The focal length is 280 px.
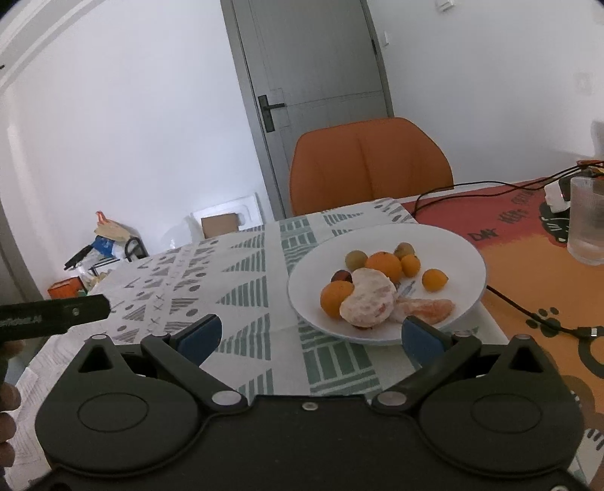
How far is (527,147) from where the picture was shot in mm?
615

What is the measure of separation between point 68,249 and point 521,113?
2979 mm

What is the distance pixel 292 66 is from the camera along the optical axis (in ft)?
4.694

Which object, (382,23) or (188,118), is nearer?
(382,23)

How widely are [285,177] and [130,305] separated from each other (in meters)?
1.445

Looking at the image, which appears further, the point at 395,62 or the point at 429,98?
the point at 395,62

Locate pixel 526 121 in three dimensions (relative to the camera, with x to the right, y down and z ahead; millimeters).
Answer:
(630, -374, 579)

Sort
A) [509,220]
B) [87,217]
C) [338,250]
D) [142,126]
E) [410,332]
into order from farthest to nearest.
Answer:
[87,217], [142,126], [509,220], [338,250], [410,332]

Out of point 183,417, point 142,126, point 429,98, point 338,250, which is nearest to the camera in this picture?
point 183,417

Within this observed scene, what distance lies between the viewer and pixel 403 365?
0.696ft

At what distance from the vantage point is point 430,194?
1.854 feet

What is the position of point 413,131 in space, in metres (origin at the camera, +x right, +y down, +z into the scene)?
(0.307, -0.355, 0.756)

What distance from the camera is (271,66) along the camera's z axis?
1.420m

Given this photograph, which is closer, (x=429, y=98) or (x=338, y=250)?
(x=338, y=250)

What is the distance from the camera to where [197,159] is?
5.345 ft

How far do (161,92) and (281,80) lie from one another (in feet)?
2.562

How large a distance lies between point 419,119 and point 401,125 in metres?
0.659

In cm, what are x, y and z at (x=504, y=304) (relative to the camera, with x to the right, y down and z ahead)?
(20.2, 5.7, 23.9)

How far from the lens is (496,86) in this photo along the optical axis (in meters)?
0.641

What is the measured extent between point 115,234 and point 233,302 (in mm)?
1796

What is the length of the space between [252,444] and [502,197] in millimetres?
598

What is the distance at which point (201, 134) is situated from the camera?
1566 mm

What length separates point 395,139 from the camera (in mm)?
775
